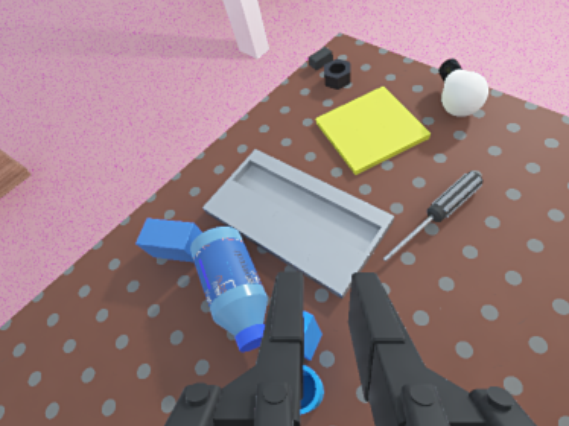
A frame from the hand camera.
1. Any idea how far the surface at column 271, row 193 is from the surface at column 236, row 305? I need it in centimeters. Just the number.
16.5
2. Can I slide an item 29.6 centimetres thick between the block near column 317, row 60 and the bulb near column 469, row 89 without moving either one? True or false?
False
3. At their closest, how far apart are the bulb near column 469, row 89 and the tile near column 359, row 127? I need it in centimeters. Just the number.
3.5
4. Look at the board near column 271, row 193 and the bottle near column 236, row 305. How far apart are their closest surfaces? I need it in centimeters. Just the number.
0.8
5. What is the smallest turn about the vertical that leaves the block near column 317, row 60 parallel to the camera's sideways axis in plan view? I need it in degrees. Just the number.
35
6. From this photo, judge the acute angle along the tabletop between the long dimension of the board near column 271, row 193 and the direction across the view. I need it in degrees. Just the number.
37
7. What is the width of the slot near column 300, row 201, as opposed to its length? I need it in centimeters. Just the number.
3.7
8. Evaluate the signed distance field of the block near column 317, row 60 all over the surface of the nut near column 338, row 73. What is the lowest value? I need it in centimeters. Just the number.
2.0
